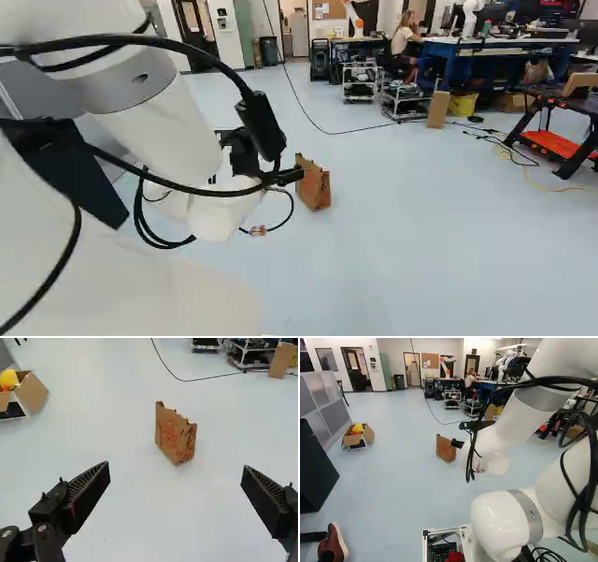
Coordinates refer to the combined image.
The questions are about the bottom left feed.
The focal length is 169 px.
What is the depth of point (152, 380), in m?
2.34
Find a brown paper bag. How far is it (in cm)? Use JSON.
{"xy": [175, 434], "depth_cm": 121.4}
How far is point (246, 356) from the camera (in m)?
2.67
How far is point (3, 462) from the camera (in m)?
1.24
